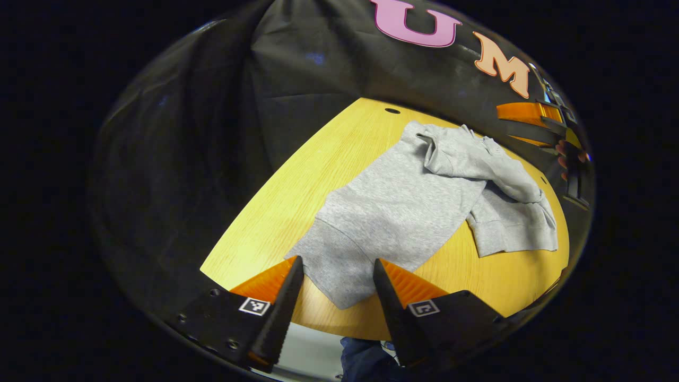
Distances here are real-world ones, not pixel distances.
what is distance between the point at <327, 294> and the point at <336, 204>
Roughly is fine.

4 inches

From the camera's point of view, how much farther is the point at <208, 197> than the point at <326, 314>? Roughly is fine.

11 inches

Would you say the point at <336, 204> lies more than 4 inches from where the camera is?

Yep

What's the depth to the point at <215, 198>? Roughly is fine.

16 inches

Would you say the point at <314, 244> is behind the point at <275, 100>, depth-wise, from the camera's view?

Nope

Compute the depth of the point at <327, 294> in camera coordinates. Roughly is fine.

5 inches

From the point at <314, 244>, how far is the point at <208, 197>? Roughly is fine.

17 inches

